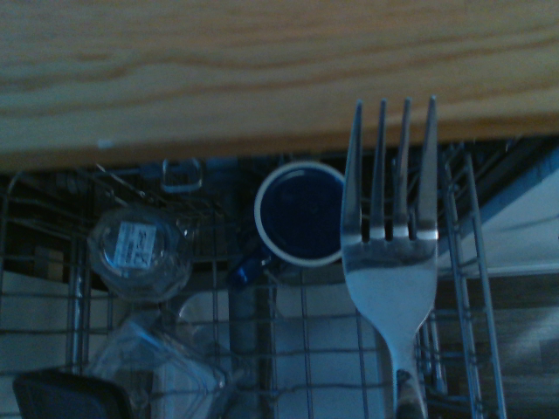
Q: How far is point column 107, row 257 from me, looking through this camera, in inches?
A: ~15.3 inches
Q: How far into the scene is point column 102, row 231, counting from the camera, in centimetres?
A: ~39.1 centimetres
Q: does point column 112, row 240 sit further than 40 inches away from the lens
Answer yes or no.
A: no
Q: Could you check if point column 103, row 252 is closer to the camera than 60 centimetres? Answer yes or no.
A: yes
